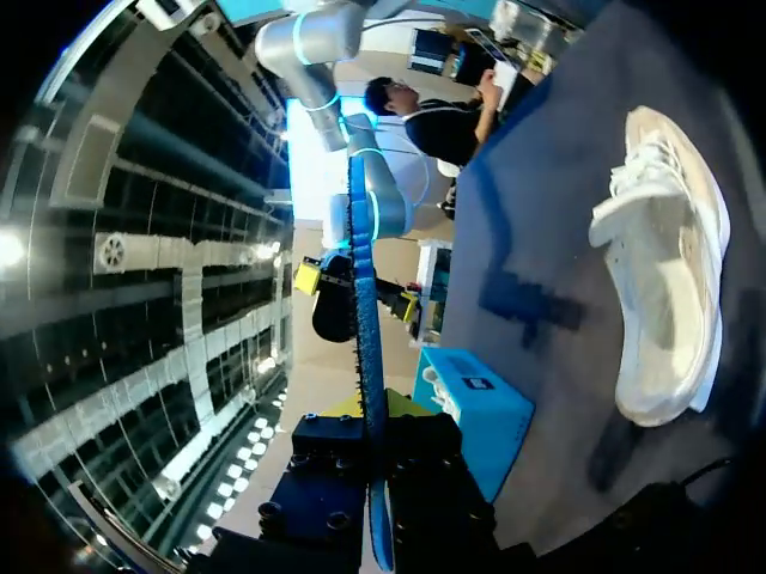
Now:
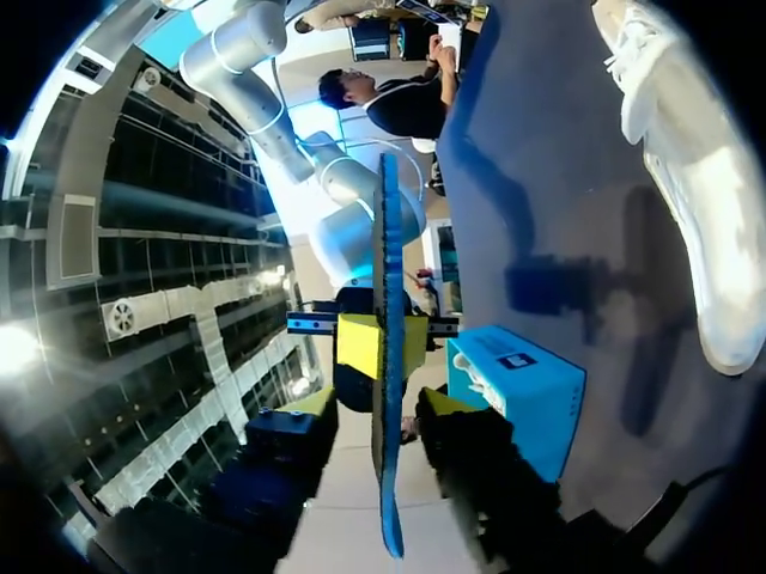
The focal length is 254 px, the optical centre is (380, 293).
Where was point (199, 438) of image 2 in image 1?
[157, 392]
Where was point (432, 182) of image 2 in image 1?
[445, 204]
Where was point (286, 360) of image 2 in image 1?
[258, 336]
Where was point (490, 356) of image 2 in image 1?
[456, 374]
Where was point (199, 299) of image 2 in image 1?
[190, 254]
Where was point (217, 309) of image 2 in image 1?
[204, 268]
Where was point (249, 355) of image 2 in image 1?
[224, 322]
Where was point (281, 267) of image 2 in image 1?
[277, 244]
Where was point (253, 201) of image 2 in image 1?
[268, 172]
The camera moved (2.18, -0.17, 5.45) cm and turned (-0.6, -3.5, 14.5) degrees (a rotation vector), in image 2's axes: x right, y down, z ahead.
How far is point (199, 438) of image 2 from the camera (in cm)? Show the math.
In image 1: (157, 392)
Lens distortion: too large to triangulate
Depth ≈ 317.7 cm
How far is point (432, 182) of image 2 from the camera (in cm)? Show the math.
In image 1: (445, 204)
Lens distortion: too large to triangulate
Depth ≈ 167.5 cm
